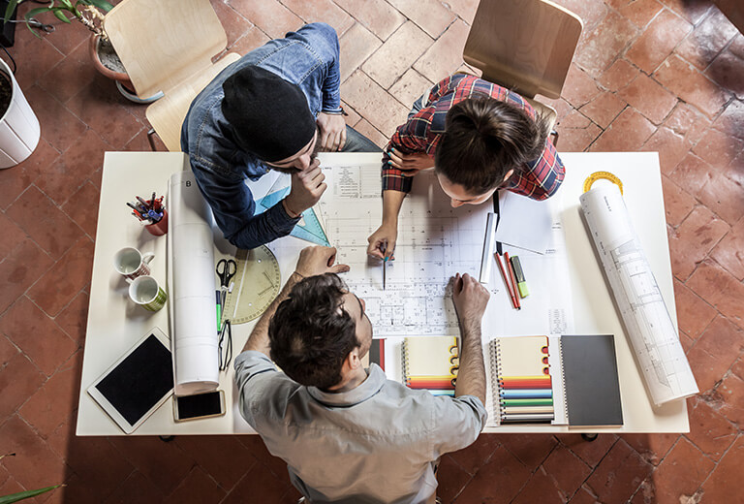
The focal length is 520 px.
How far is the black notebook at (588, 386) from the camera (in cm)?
171.0
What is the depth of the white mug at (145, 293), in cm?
174.2
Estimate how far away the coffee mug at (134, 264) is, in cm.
175.4
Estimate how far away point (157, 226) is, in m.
1.806
